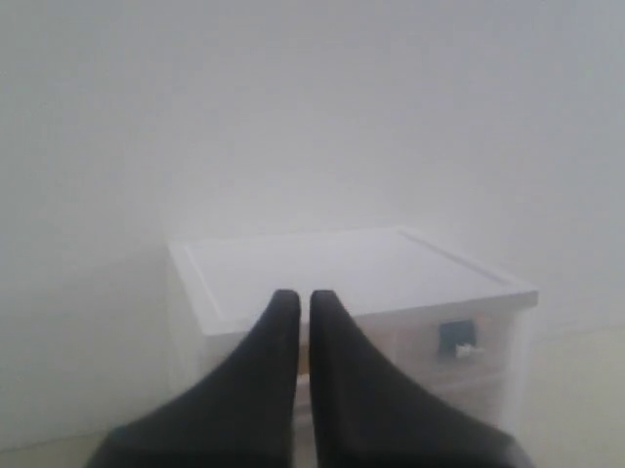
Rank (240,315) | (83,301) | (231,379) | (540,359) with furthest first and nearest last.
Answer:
1. (540,359)
2. (83,301)
3. (240,315)
4. (231,379)

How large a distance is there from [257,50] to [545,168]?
50.6 centimetres

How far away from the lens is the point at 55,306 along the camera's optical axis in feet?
1.821

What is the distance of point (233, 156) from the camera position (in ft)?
1.911

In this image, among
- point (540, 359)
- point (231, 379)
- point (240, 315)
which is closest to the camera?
point (231, 379)

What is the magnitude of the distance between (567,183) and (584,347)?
290 mm

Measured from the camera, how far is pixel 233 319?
398mm

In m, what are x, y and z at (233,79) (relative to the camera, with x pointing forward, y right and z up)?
(0.556, -0.089, 0.154)

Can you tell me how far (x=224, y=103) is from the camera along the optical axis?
0.561m

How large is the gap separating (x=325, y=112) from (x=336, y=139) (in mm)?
39

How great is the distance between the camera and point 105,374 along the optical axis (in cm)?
59.9

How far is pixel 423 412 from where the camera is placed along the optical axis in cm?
6.4

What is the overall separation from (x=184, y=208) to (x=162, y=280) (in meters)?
0.094

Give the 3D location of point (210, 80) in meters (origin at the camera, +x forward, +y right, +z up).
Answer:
(0.547, -0.114, 0.150)

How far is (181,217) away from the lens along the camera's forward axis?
578 millimetres

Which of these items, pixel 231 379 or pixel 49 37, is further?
pixel 49 37

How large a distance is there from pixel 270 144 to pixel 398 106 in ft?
0.610

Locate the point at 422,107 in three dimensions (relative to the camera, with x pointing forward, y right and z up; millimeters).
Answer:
(664, 154, 145)

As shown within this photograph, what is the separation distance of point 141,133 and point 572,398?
2.259ft

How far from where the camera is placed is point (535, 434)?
0.625 m

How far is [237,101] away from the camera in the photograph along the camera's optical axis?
0.566 metres

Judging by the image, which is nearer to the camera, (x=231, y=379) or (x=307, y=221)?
(x=231, y=379)

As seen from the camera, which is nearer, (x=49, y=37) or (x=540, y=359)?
(x=49, y=37)
